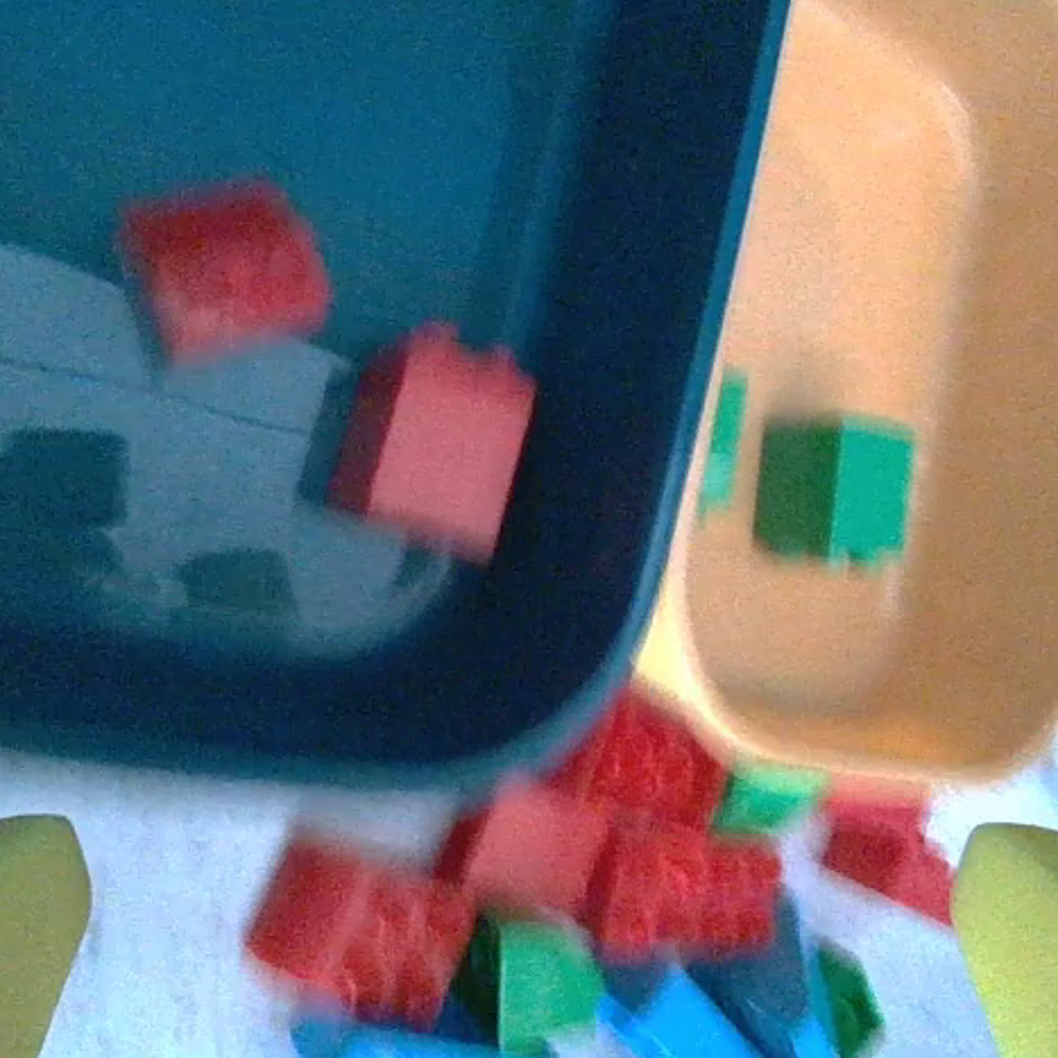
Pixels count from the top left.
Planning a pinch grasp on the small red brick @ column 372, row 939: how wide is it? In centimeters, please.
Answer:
about 3 centimeters
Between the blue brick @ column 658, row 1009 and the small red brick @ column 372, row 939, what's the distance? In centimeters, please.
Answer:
about 9 centimeters
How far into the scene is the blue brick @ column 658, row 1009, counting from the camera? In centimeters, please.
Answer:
about 24 centimeters
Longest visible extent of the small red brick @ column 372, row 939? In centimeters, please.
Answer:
about 5 centimeters
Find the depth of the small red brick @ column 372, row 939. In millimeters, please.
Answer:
about 210 millimeters
